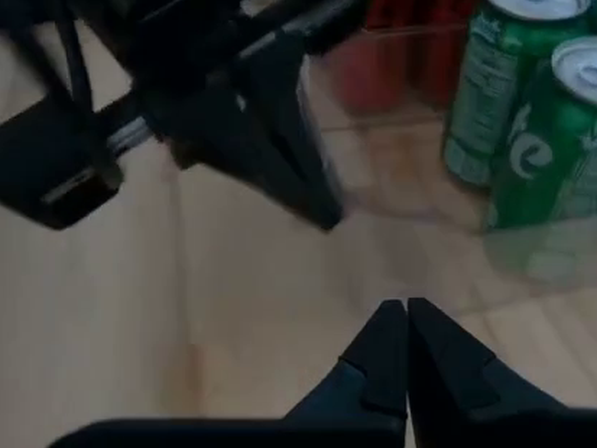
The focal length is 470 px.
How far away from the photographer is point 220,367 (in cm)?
25.7

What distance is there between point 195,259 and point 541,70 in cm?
22.5

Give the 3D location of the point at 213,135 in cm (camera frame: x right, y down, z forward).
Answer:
(-3.4, -3.6, 19.6)

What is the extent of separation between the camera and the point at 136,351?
26.7cm

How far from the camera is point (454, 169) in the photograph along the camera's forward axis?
32.4 centimetres

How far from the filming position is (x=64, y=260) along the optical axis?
0.312 meters

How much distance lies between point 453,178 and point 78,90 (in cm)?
24.2

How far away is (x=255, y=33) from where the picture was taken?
0.200 m

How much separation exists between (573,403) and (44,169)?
0.858ft

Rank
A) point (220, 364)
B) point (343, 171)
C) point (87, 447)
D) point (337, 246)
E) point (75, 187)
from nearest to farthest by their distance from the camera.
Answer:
point (87, 447) < point (75, 187) < point (220, 364) < point (337, 246) < point (343, 171)

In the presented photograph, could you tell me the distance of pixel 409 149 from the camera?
0.353m

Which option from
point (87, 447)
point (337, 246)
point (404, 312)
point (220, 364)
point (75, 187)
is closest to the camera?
point (87, 447)

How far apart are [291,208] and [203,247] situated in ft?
0.370

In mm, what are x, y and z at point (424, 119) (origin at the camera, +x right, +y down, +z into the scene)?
(102, -84, 374)

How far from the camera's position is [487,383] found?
2.46 inches

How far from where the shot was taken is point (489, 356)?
0.235 feet

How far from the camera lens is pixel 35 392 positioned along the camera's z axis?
0.845ft

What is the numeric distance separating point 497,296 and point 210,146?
18.3 centimetres

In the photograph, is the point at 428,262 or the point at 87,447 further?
the point at 428,262

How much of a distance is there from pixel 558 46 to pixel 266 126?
14.5cm

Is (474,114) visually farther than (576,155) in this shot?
Yes

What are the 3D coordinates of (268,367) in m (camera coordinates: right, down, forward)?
(-0.016, 0.077, 0.254)
